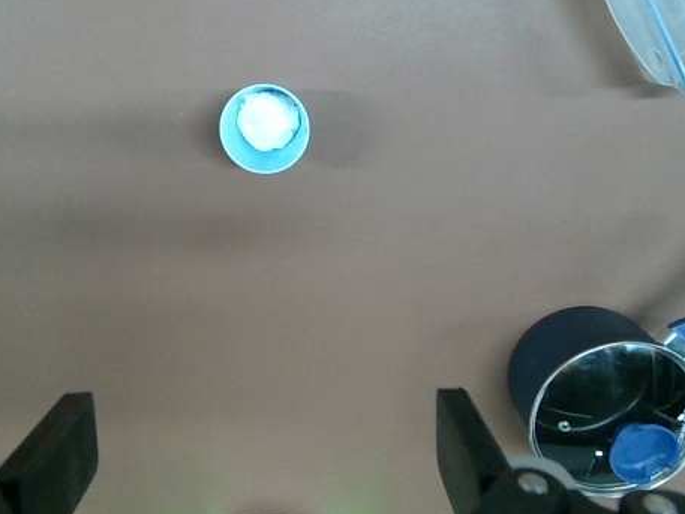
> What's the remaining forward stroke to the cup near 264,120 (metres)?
0.396 metres
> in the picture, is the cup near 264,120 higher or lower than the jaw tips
higher
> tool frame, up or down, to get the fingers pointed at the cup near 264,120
up
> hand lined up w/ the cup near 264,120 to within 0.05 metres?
no
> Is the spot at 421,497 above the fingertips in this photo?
no
